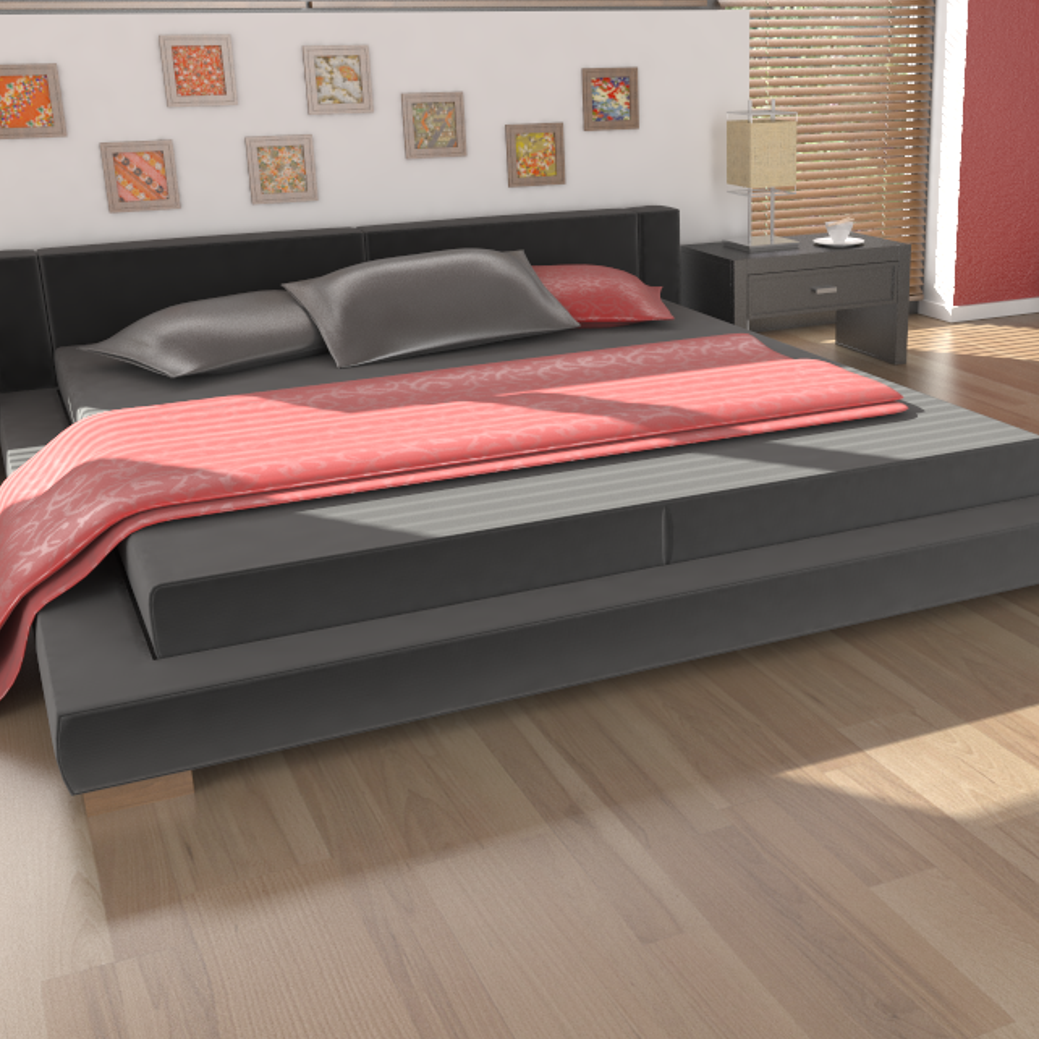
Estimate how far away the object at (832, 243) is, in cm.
502.0
